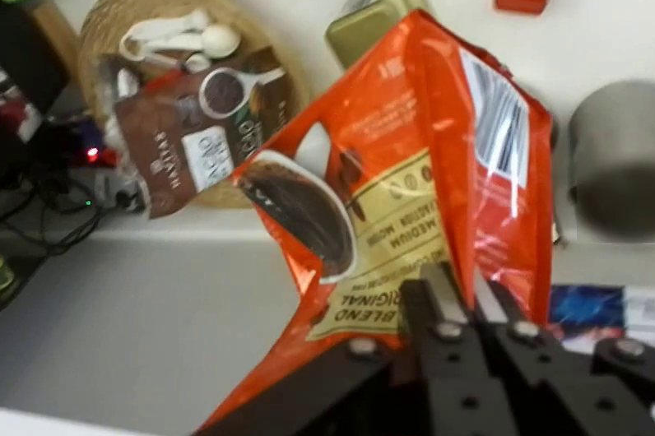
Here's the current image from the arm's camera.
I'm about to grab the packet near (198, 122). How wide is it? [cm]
11.6 centimeters

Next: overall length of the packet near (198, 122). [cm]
17.3 centimeters

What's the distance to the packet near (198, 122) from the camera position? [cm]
61.1 centimeters

